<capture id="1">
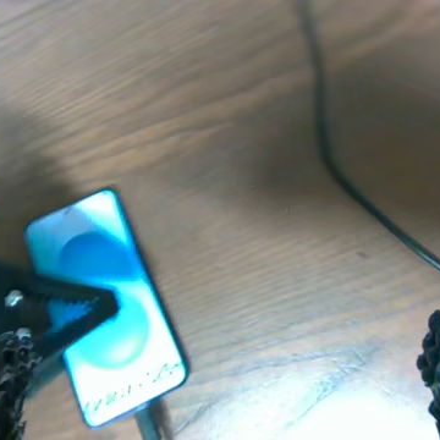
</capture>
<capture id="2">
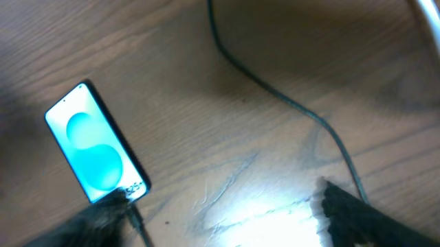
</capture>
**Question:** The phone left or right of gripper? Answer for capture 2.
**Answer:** Left.

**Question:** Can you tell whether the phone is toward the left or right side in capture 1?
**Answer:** Left.

